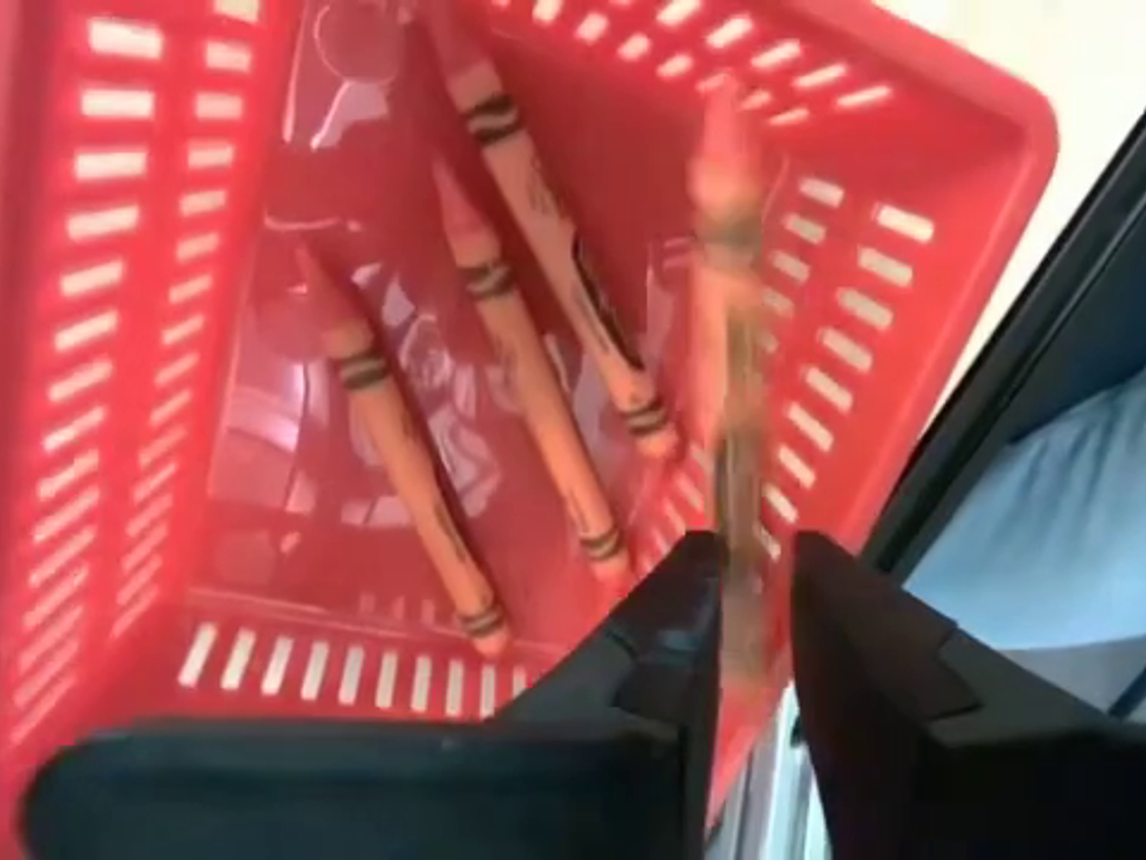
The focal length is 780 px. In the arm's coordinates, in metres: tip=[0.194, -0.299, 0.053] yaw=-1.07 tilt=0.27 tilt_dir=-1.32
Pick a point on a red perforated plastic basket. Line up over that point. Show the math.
Red perforated plastic basket: at (185, 572)
Where the gripper would land: (668, 422)
Error right in the image ≈ -0.097 m
Error up in the image ≈ -0.023 m
Image right, in the arm's axes = (cos(yaw), sin(yaw)) = (cos(-1.07), sin(-1.07)) = (0.480, -0.877)
Image up, in the arm's axes = (-sin(yaw), cos(yaw)) = (0.877, 0.480)
Move = error right × image right + error up × image up = -0.097 × (0.480, -0.877) + (-0.023) × (0.877, 0.480) = (-0.067, 0.074) m
New position = tip + move = (0.194, -0.299) + (-0.067, 0.074) = (0.127, -0.225) m
Distance to move = √((-0.067)² + 0.074²) = 0.100 m
Lined up already (within 0.02 m)? 0.100 ≥ 0.02, so no
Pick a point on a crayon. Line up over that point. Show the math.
Crayon: at (347, 338)
Where the gripper would land: (668, 422)
Error right in the image ≈ -0.059 m
Error up in the image ≈ 0.022 m
Image right, in the arm's axes = (cos(yaw), sin(yaw)) = (cos(-1.07), sin(-1.07)) = (0.480, -0.877)
Image up, in the arm's axes = (-sin(yaw), cos(yaw)) = (0.877, 0.480)
Move = error right × image right + error up × image up = -0.059 × (0.480, -0.877) + 0.022 × (0.877, 0.480) = (-0.009, 0.062) m
New position = tip + move = (0.194, -0.299) + (-0.009, 0.062) = (0.185, -0.237) m
Distance to move = √((-0.009)² + 0.062²) = 0.063 m
Lined up already (within 0.02 m)? 0.063 ≥ 0.02, so no
